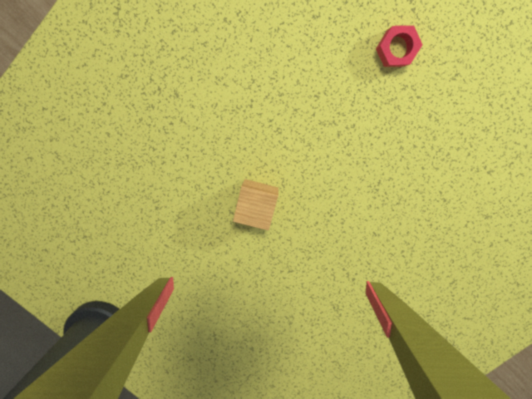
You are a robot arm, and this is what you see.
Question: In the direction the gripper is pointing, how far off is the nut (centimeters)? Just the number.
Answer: 28.2

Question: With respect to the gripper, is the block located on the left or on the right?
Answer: left

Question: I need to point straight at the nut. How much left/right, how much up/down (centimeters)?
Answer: right 14.9, then up 13.3

